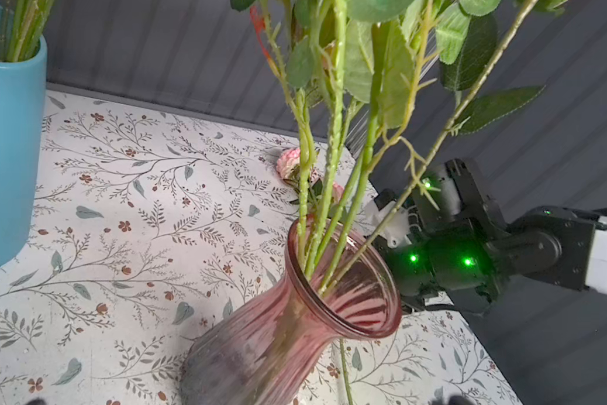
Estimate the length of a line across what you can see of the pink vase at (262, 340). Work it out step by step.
True size ≈ 21.6 cm
Edge pixels: (183, 401), (376, 253)
Size in pixels = √((376 - 183)² + (401 - 253)²) = 243 px
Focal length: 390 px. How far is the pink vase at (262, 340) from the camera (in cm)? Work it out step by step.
Depth = focal length · true size / size in pixels = 390 · 21.6 / 243 = 34.7 cm
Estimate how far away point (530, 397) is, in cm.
68.9
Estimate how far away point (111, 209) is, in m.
0.498
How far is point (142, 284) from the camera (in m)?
0.450
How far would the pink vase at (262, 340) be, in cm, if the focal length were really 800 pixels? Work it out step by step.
Depth = focal length · true size / size in pixels = 800 · 21.6 / 243 = 71.1 cm
